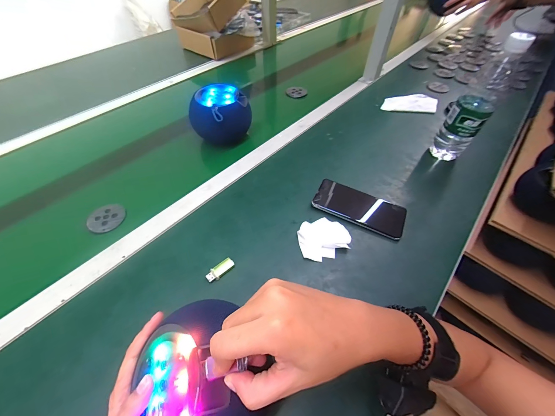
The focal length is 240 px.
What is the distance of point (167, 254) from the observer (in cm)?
38.5

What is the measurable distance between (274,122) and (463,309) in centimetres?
101.8

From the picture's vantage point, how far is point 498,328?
67.5cm

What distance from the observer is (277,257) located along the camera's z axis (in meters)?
0.380

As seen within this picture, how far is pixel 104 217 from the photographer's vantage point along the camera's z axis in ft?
1.423

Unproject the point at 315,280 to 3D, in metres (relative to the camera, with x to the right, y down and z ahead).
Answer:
(0.058, 0.110, 0.362)

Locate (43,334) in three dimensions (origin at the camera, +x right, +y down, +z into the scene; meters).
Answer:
(-0.308, 0.167, 0.314)

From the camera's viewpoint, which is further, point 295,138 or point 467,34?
point 467,34

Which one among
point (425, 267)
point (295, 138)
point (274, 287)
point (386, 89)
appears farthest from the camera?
point (386, 89)

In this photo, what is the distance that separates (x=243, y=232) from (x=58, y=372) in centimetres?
28.6

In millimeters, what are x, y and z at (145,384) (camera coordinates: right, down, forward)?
(-113, 151, 205)

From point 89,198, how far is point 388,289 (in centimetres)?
64.6

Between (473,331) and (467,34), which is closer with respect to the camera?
(473,331)

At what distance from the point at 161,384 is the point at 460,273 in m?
0.845

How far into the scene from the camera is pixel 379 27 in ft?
2.139

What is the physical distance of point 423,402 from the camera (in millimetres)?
253

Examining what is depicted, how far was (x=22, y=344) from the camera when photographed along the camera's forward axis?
1.008 ft

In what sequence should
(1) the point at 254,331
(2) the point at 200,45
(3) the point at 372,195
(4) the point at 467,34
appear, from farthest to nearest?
(4) the point at 467,34 > (2) the point at 200,45 > (3) the point at 372,195 > (1) the point at 254,331

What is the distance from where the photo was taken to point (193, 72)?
79.4 centimetres

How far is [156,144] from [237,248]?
1.175ft

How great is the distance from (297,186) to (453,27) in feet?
4.499

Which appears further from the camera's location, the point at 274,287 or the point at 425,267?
the point at 425,267

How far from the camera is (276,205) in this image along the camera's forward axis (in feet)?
1.452
